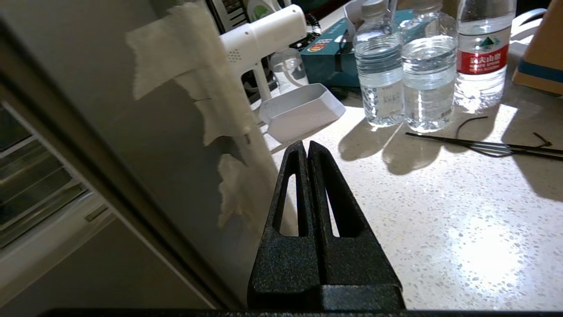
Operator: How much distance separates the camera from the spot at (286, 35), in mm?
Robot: 608
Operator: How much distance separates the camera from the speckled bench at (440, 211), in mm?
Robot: 358
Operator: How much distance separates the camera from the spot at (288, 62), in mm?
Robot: 664
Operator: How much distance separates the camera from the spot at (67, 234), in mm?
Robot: 622
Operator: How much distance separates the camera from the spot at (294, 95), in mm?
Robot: 618
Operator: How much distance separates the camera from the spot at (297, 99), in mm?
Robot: 620
